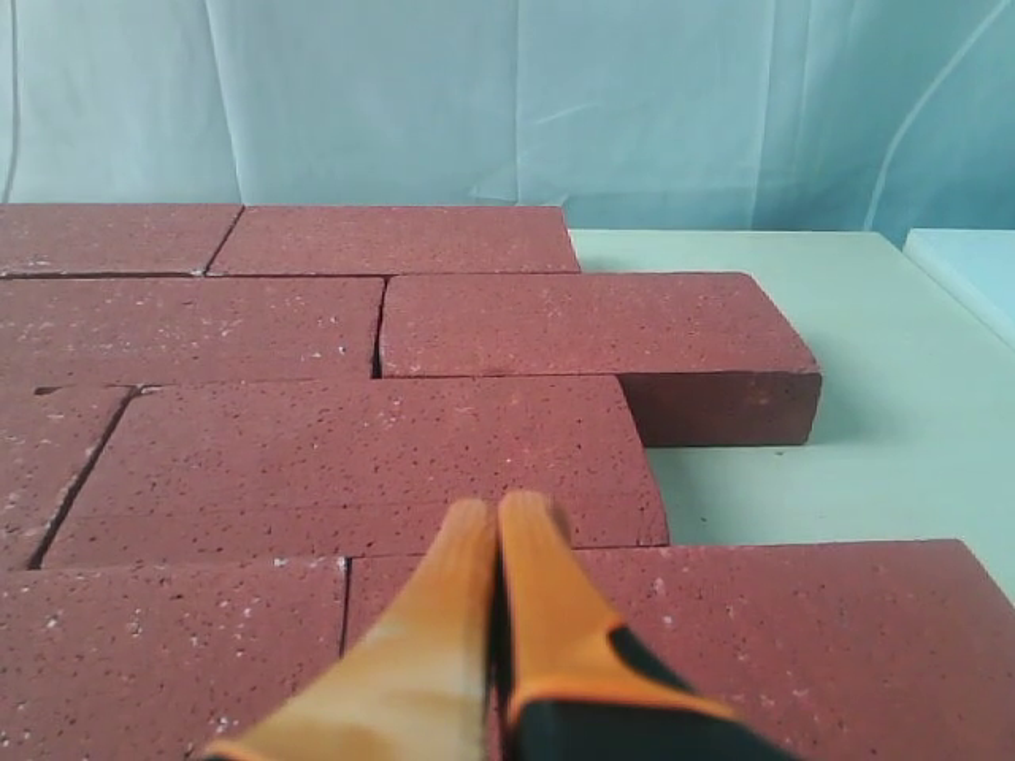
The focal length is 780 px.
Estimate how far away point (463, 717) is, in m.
0.064
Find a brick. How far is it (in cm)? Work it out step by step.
Location: (714, 368)
Edges: (383, 363), (812, 358)
Size in pixels = sqrt((812 - 383)**2 + (363 - 358)**2) = 429 px
True size ~ 23.0 cm
Depth = focal length * true size / size in pixels = 780 * 23.0 / 429 = 41.8 cm
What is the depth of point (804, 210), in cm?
74.8
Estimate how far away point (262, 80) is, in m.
0.663
